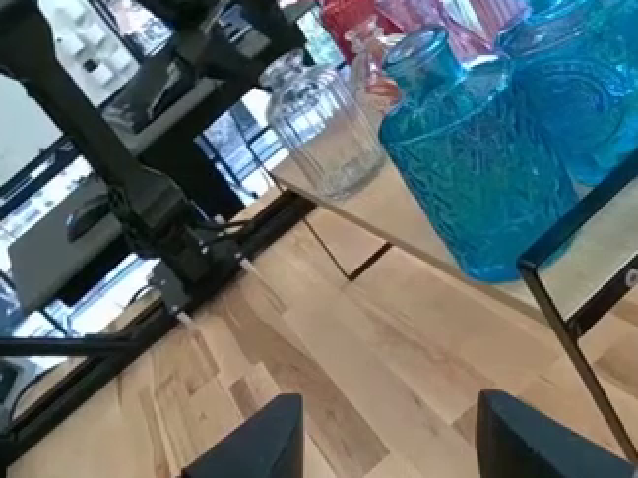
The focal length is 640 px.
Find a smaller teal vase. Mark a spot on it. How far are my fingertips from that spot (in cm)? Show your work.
Where the fingertips would meet: pixel (395, 419), depth ≈ 10.9 cm
Smaller teal vase: pixel (479, 164), depth ≈ 25.7 cm
Ahead = object depth - fingertip depth = 25.7 - 10.9 = 14.8 cm
Right of the fingertips ≈ 4.8 cm
Down from the fingertips ≈ -7.7 cm
Distance = √(ahead² + right² + down²) = √(14.8² + 4.8² + (-7.7)²) = 17.4 cm
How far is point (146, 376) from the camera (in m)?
0.788
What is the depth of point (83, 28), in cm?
287.1
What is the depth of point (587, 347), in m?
0.432
